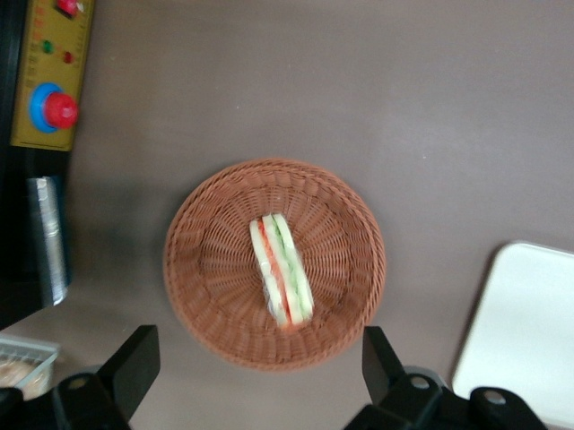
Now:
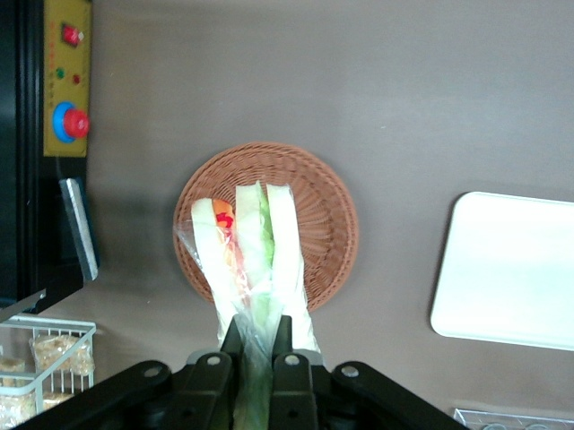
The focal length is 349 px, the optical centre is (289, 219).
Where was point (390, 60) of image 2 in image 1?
[441, 80]
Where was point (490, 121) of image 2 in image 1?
[548, 163]
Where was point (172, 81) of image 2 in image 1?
[184, 75]
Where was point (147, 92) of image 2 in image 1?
[152, 84]
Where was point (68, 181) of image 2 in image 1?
[41, 180]
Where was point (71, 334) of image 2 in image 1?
[24, 361]
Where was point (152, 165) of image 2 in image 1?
[147, 170]
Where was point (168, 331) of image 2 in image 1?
hidden
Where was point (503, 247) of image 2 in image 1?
[546, 310]
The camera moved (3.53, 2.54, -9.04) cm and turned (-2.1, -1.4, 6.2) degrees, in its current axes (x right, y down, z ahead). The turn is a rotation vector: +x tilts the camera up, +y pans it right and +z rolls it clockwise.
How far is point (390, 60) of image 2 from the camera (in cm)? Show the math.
Same point in image 1: (441, 80)
Lens distortion: small
With the camera's turn undone = (441, 80) rotated by (2.1, 1.4, -6.2) degrees = (437, 47)
Shift in x = 437 − 390 = 47 px
Pixels from centre = 437 − 289 = 148 px
Depth = (focal length × move right − pixels from centre × move ahead) / shift = (349 × 3.53 − 148 × (-9.04)) / 47 = (1231.97 − (-1337.92)) / 47 = 2569.89 / 47 = 54.7 cm
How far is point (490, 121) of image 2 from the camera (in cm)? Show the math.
Same point in image 1: (548, 163)
Lens distortion: small
With the camera's turn undone = (548, 163) rotated by (2.1, 1.4, -6.2) degrees = (555, 120)
Shift in x = 555 − 490 = 65 px
Pixels from centre = 555 − 289 = 266 px
Depth = (focal length × move right − pixels from centre × move ahead) / shift = (349 × 3.53 − 266 × (-9.04)) / 65 = (1231.97 − (-2404.64)) / 65 = 3636.61 / 65 = 55.9 cm
